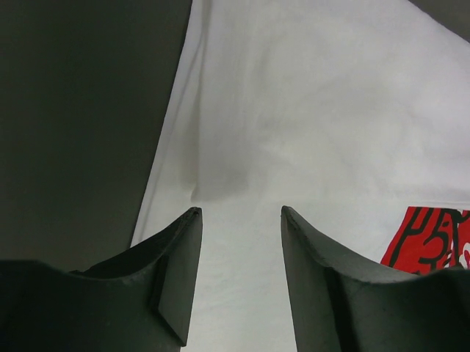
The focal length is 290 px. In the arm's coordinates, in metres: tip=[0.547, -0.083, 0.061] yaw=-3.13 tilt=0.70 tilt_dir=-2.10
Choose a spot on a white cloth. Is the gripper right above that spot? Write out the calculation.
White cloth: pixel (324, 108)
Spot straight below the gripper: (218, 192)
Offset right in the picture ≈ 0.072 m
Offset up in the picture ≈ 0.050 m
Picture right, in the arm's axes = (cos(yaw), sin(yaw)) = (cos(-3.13), sin(-3.13)) = (-1.000, -0.012)
Picture up, in the arm's axes = (-sin(yaw), cos(yaw)) = (0.012, -1.000)
Move = offset right × picture right + offset up × picture up = 0.072 × (-1.000, -0.012) + 0.050 × (0.012, -1.000) = (-0.071, -0.051) m
New position = tip + move = (0.547, -0.083) + (-0.071, -0.051) = (0.476, -0.134) m
Length of the move = √((-0.071)² + (-0.051)²) = 0.087 m
Lined up (within 0.02 m)? 0.087 ≥ 0.02, so no
